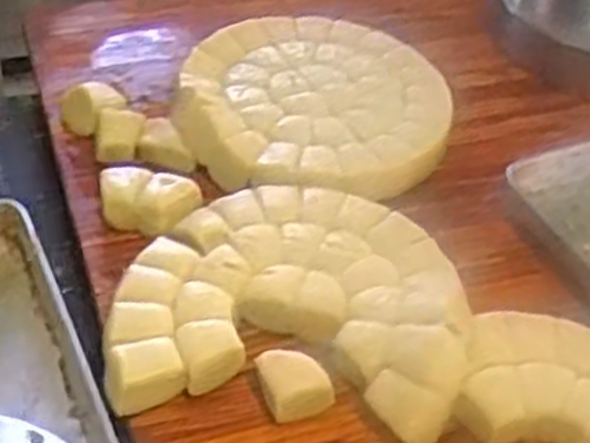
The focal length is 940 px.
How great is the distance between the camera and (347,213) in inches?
37.04

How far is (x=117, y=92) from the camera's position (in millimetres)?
1089

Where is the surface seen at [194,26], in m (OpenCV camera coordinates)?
(-0.134, -0.259, 1.243)

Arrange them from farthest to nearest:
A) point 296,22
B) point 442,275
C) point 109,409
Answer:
point 296,22 > point 442,275 > point 109,409

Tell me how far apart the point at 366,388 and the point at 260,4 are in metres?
0.67

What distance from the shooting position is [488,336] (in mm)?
835

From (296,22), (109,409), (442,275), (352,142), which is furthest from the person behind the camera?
(296,22)

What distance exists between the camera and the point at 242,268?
87.9cm

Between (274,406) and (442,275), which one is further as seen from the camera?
(442,275)

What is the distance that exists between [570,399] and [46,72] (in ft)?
2.46

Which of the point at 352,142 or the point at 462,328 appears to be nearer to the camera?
the point at 462,328

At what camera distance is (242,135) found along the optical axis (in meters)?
1.02

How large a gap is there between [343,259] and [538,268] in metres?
0.21

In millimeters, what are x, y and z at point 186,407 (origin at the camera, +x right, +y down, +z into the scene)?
(-95, 163, 821)

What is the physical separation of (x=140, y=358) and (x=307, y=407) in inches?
5.73

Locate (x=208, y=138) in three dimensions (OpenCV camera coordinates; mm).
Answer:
(-94, -90, 1014)

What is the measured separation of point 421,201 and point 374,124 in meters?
0.10

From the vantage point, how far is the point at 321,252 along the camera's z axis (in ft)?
2.95

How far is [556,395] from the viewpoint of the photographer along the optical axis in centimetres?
78.4

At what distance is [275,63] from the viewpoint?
3.722ft

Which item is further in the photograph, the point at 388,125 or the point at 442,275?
the point at 388,125

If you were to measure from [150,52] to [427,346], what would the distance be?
0.59 metres

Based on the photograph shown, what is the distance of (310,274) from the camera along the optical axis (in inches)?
33.93
